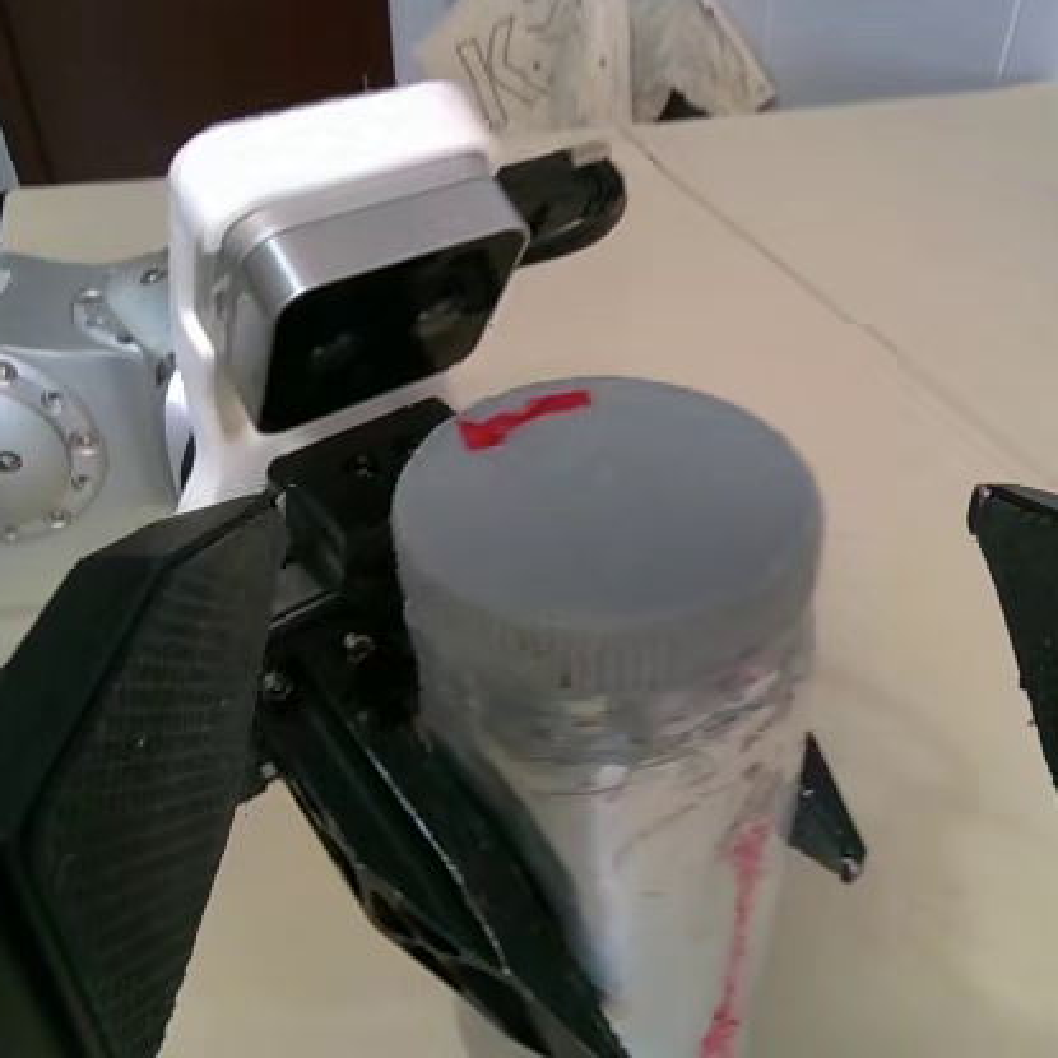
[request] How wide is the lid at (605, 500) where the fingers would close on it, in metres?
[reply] 0.046
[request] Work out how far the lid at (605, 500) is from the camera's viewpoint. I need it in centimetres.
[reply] 11.1
